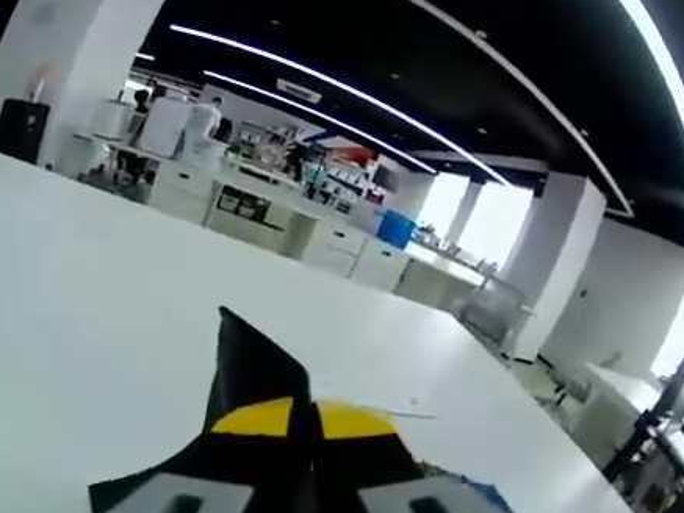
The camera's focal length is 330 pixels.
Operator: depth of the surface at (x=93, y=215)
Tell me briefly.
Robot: Its depth is about 0.61 m.
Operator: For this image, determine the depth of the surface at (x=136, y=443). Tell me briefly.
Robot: 0.22 m.
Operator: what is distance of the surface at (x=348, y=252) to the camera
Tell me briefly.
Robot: Approximately 2.51 m.
